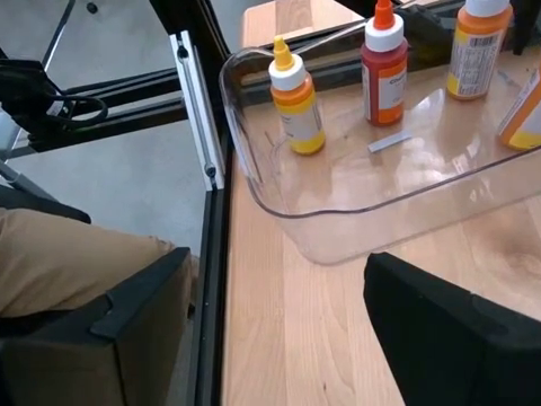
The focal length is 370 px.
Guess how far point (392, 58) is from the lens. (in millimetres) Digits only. 287
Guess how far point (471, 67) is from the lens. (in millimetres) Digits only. 308
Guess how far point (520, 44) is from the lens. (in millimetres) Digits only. 349
